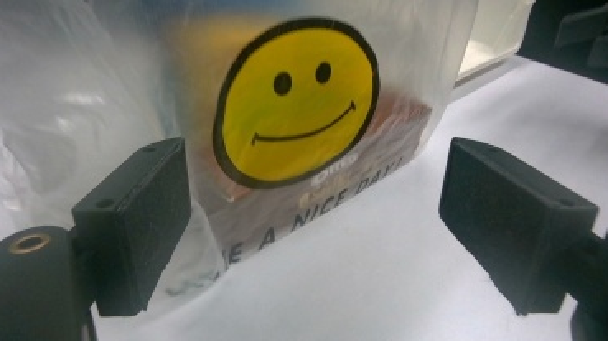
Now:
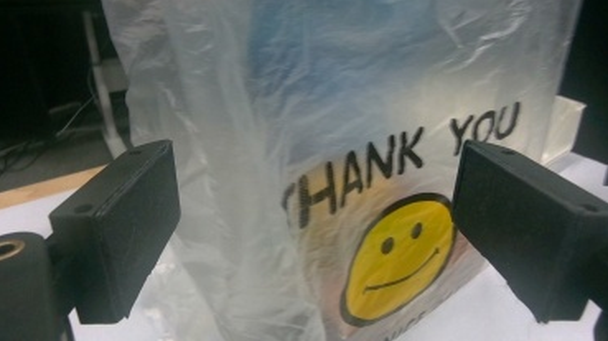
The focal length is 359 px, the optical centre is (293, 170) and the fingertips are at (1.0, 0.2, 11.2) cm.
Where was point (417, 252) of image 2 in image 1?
[326, 103]
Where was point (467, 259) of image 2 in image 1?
[393, 129]
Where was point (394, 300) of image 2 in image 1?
[299, 161]
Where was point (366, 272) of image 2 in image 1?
[253, 114]
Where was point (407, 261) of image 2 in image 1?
[312, 111]
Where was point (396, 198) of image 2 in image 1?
[288, 15]
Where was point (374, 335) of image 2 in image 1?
[280, 208]
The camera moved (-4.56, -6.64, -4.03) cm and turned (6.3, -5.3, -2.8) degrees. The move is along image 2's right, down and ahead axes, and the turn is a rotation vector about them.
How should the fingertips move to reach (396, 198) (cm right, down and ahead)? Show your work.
In image 1: (288, 15)
Lens distortion: small
With the camera's turn undone = (288, 15) rotated by (-6.3, 5.3, 2.8) degrees = (327, 60)
Shift in y = 60 - 198 = -138 px
Pixels from centre = 60 - 170 = -110 px
Depth = (focal length * move down - pixels from centre * move ahead) / shift = (359 * (-6.64) - (-110) * (-4.03)) / (-138) = (-2383.76 - 443.3) / (-138) = -2827.06 / (-138) = 20.5 cm
Right of the camera = (x - centre x) * depth / focal length = (396 - 293) * 20.5 / 359 = 5.9 cm
Down from the camera = (y - centre y) * depth / focal length = (198 - 170) * 20.5 / 359 = 1.6 cm
Offset = (right, down, depth) - fingertips = (5.9, 1.6, 20.5) - (1.0, 0.2, 11.2) = (4.9, 1.4, 9.3) cm
Is that point where the fingertips would close? no
